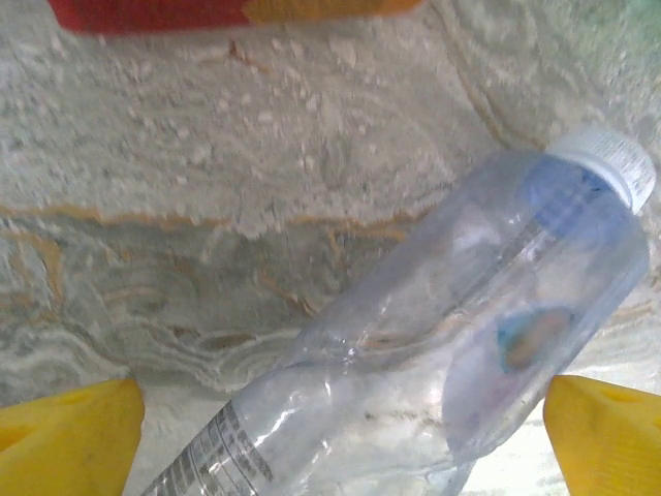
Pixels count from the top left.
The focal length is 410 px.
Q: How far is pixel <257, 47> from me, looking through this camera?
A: It's about 12.2 cm away.
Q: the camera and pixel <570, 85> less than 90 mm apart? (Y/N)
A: N
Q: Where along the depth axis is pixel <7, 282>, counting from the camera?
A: The depth is 10.5 cm.
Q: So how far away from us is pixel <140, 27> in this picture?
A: Roughly 11.2 cm from the viewpoint.
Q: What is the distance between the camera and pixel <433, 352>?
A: Roughly 8.5 cm.
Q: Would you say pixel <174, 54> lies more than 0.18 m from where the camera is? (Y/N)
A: N
